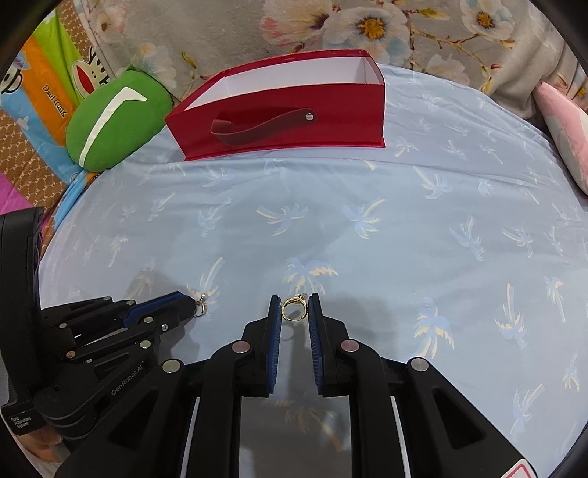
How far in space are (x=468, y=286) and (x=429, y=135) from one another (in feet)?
0.852

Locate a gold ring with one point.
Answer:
[294, 309]

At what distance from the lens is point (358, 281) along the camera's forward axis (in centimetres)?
16.6

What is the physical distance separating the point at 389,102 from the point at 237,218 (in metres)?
0.377

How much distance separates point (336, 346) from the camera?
0.076m

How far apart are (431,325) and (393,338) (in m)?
0.031

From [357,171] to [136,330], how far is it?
243mm

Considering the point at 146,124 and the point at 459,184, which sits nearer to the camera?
the point at 459,184

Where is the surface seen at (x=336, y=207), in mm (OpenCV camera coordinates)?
(39, -38, 214)

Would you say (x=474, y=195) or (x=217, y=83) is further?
(x=217, y=83)

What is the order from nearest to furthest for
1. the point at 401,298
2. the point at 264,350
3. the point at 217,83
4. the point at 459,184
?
the point at 264,350 → the point at 401,298 → the point at 459,184 → the point at 217,83

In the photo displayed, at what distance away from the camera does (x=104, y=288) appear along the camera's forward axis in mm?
203

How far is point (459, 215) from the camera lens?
0.184 m

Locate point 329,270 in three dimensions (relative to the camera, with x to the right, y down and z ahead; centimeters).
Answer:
(2.7, 1.8, 17.6)

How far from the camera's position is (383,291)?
0.516ft

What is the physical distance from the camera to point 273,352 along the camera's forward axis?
7.9cm

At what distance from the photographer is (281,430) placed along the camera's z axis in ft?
0.360

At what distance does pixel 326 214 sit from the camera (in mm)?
210
